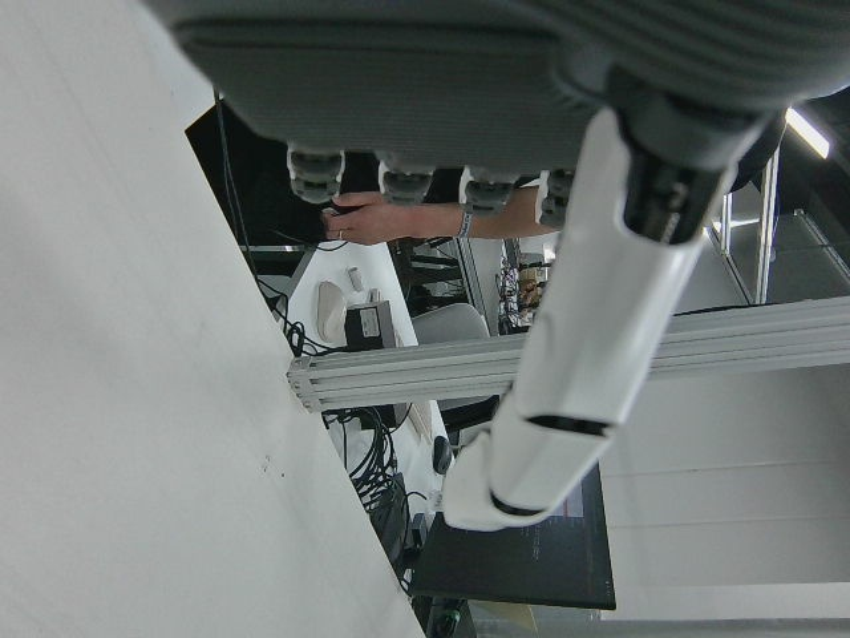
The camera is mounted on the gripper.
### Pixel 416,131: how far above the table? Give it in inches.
12.7 in.

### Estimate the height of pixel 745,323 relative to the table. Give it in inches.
19.3 in.

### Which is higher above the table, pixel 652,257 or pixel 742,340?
Pixel 742,340.

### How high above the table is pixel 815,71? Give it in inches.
14.6 in.

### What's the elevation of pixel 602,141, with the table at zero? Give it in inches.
13.7 in.

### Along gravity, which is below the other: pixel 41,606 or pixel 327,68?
Pixel 41,606.

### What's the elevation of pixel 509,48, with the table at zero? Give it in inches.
13.3 in.

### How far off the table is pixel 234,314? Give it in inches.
0.0 in.

